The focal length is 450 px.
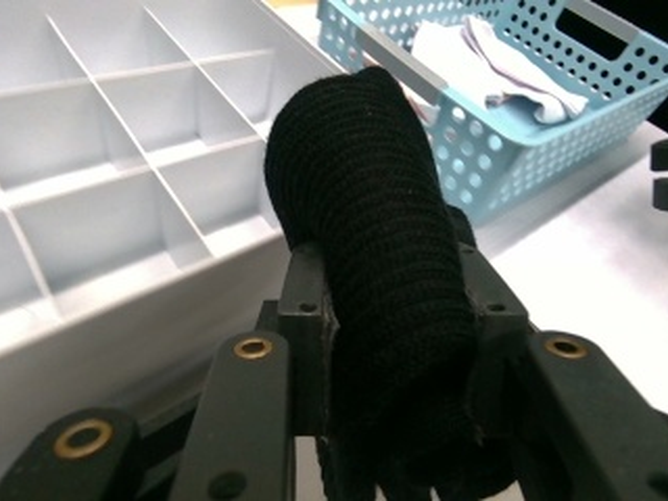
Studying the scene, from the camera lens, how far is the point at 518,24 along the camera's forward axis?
49.9 cm

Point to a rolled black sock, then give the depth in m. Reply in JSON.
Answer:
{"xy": [368, 259], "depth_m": 0.083}

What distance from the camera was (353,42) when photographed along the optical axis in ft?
1.06

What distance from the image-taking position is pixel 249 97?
1.072ft

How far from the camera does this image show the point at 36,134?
0.25 metres

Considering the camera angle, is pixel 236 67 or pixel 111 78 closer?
pixel 111 78

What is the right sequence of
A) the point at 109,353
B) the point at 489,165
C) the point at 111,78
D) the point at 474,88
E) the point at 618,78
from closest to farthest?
the point at 109,353, the point at 111,78, the point at 489,165, the point at 474,88, the point at 618,78

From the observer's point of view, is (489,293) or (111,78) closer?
(489,293)

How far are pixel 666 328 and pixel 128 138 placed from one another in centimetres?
35.0

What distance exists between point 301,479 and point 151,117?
0.23 m

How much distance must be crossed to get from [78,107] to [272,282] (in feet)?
0.51

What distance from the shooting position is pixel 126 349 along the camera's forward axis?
17.3 cm

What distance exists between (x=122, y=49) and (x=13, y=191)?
0.423 ft

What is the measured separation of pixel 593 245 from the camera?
337 millimetres

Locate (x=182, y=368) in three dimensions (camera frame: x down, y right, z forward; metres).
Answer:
(0.056, -0.071, 0.214)

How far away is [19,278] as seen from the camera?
0.21m

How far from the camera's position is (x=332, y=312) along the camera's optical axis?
0.09 m

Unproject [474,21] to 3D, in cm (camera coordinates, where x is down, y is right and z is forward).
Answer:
(-23.0, 14.2, 45.3)
